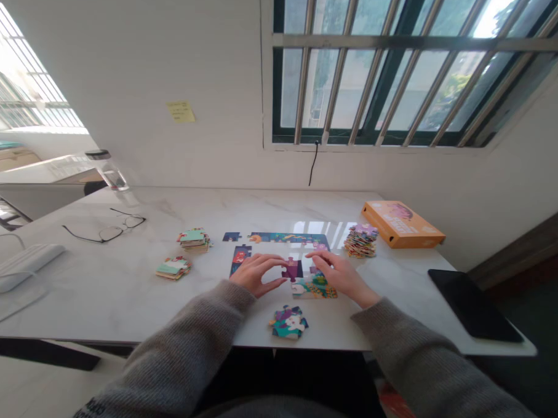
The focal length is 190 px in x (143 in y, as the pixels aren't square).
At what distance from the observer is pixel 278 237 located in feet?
1.85

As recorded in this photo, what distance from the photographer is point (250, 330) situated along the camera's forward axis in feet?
1.03

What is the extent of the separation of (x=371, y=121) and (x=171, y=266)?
96.2 cm

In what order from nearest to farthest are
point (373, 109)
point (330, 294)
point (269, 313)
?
point (269, 313) → point (330, 294) → point (373, 109)

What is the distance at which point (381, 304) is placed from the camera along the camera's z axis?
1.011 ft

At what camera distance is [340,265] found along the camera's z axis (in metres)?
0.37

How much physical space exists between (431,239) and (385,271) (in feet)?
0.59

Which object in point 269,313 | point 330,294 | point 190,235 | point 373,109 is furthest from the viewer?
point 373,109

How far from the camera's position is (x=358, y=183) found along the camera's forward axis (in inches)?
33.29

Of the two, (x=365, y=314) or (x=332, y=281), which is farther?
(x=332, y=281)

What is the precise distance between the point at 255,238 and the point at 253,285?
232 millimetres

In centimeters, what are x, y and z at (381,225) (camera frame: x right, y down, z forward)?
(30.8, 6.6, 58.6)

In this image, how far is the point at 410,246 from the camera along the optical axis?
523 millimetres

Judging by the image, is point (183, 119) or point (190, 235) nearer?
point (190, 235)

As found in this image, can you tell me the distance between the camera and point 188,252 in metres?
0.49

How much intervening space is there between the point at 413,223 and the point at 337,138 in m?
0.55

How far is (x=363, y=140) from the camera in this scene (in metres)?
0.84

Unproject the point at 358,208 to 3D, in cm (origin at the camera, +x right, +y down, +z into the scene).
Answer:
(30.4, -0.1, 75.3)

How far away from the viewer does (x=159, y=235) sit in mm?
579

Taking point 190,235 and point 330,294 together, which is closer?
point 330,294

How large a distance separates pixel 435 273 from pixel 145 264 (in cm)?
69.2

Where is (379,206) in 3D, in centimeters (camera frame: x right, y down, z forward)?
(33.2, -0.8, 64.8)

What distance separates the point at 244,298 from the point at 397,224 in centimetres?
47.6
